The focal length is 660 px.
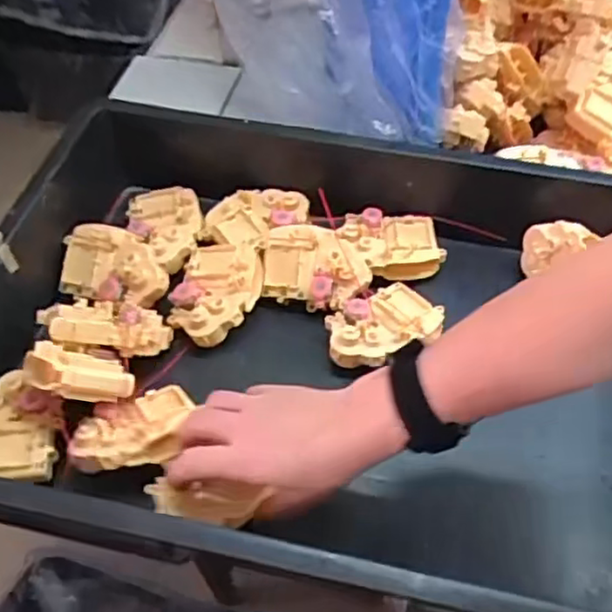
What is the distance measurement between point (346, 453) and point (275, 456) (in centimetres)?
5.0

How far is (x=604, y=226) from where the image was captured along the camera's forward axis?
0.670 metres

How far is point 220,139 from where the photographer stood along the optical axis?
691 mm

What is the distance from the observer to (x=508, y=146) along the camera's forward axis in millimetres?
723

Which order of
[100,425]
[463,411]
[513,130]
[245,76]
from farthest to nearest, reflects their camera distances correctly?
[245,76] → [513,130] → [100,425] → [463,411]

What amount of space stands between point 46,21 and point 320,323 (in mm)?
1810

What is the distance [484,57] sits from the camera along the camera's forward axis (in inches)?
27.18

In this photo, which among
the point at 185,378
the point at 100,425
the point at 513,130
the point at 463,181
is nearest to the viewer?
the point at 100,425

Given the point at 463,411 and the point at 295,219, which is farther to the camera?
the point at 295,219

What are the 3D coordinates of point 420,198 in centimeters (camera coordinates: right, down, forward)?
(11.4, -10.1, 66.5)

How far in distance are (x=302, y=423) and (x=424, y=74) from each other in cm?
37.2

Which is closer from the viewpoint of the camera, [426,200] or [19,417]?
[19,417]

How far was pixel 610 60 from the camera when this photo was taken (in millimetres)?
735

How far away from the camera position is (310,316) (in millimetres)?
622

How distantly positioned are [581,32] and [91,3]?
1.683 meters

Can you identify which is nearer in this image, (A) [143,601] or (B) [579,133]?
(A) [143,601]

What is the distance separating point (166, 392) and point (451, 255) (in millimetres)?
315

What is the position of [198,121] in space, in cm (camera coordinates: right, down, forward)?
(-10.2, -17.3, 68.5)

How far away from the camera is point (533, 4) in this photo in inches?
30.25

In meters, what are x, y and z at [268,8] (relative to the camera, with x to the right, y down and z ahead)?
(-0.037, -0.300, 0.746)

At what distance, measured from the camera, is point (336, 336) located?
0.567m

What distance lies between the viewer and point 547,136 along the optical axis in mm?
744

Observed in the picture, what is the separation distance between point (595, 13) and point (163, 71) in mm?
540
